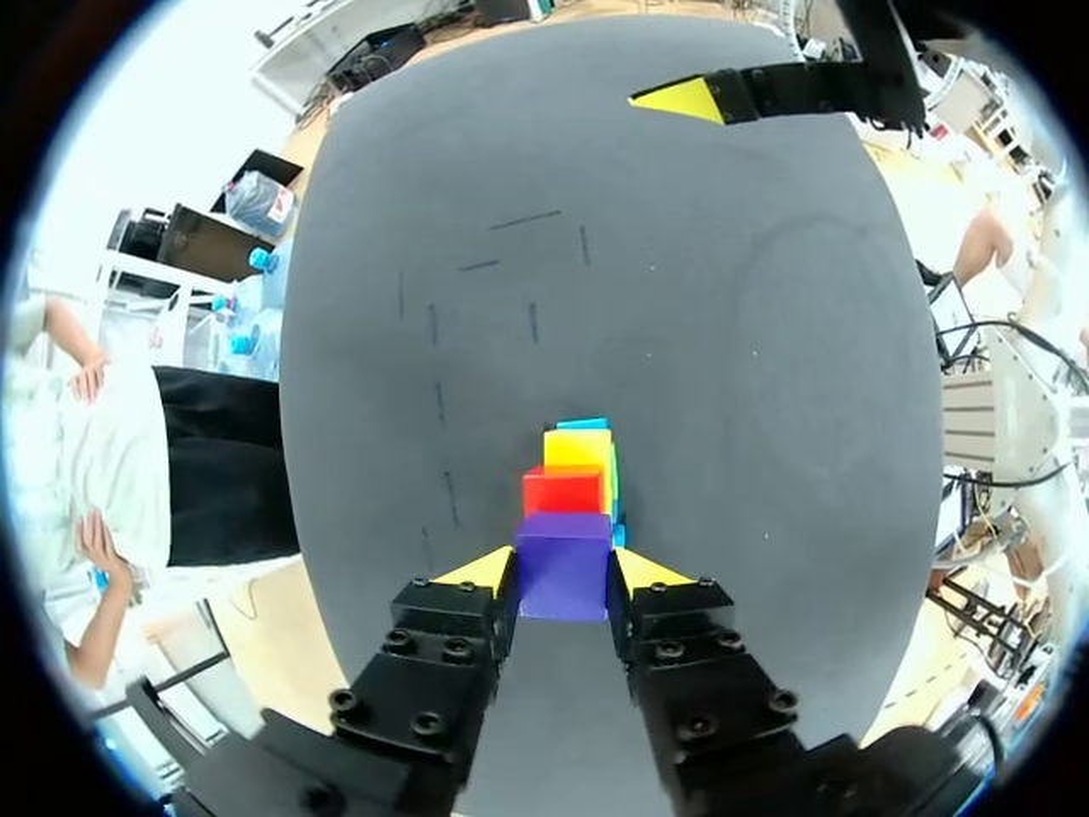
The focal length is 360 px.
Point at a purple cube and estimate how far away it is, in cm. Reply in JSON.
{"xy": [562, 545], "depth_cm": 10.1}
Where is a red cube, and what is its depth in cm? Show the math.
Pixel: (562, 489)
Edge pixels: (523, 491), (603, 491)
Size in the image = 603 - 523 = 80 px
Real size ≈ 3.1 cm
Distance = focal length × real size / size in the image = 360 × 3.1 / 80 = 13.9 cm
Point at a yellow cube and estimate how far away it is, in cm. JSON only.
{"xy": [569, 446], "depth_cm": 16.6}
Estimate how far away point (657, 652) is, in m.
0.061
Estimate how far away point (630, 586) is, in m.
0.081
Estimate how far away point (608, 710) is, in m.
0.248
